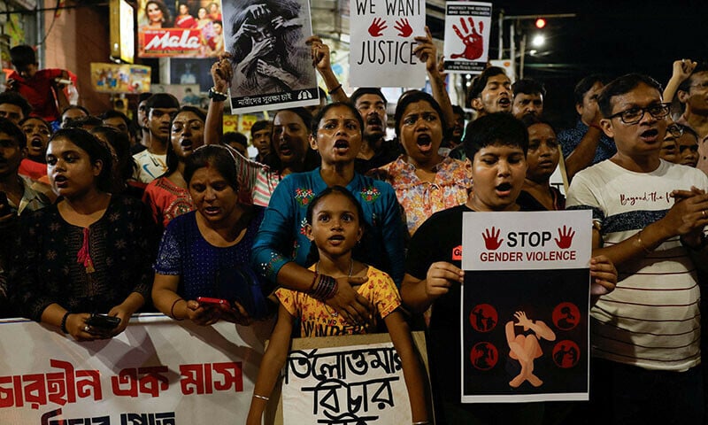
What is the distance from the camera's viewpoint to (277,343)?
309 centimetres

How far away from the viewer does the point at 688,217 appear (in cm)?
271

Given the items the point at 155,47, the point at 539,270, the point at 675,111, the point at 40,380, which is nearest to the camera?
the point at 539,270

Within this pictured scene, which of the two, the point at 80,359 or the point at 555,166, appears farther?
the point at 555,166

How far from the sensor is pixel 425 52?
4.70m

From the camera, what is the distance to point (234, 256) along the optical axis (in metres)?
3.48

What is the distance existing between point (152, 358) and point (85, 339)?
374 mm

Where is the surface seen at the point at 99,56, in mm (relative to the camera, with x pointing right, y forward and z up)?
(-7673, 19422, 4710)

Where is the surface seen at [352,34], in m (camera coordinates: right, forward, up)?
(-0.01, 4.77, 1.31)

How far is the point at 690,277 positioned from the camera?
3072 mm

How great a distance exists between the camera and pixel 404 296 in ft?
9.77

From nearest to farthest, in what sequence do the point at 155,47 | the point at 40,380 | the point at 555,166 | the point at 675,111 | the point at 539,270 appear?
the point at 539,270, the point at 40,380, the point at 555,166, the point at 675,111, the point at 155,47

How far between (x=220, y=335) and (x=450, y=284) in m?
1.40

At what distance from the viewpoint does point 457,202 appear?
3.90 metres

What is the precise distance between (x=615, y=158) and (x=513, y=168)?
2.14 ft

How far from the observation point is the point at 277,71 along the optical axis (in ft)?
14.8

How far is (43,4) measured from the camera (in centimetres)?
1423

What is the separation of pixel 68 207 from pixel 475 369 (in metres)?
2.31

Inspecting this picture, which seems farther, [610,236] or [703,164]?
[703,164]

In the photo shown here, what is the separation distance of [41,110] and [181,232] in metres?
5.37

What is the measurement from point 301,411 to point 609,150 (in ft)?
9.83

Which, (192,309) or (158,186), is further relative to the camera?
(158,186)

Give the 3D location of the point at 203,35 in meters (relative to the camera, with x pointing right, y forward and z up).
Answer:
(-4.77, 20.47, 5.61)
